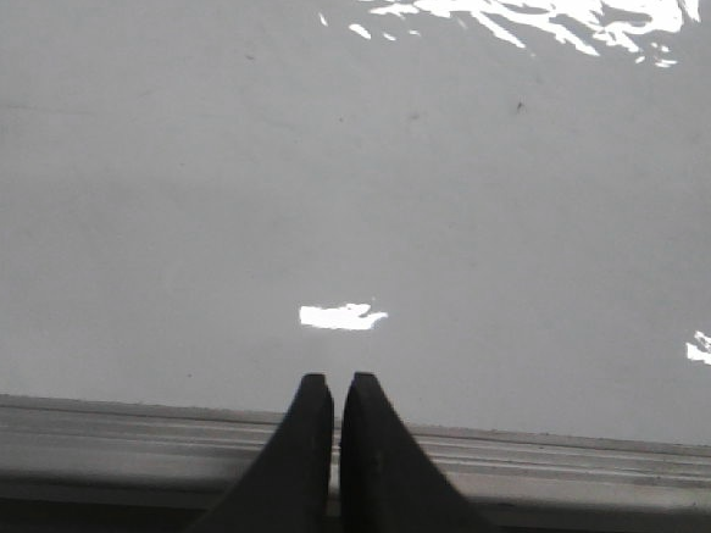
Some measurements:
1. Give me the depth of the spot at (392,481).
7.8 centimeters
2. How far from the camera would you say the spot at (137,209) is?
16.1 centimeters
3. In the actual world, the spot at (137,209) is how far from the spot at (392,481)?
11.2 centimeters
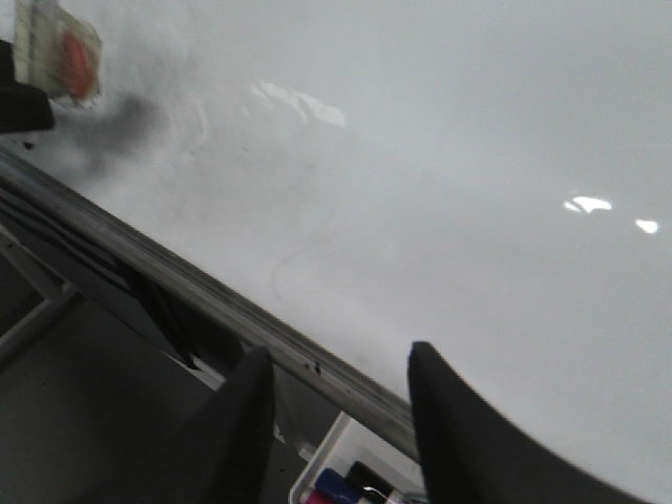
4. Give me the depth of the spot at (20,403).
114.7 centimeters
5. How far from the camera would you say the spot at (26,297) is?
116.8 centimeters
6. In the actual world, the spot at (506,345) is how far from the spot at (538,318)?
1.7 centimeters
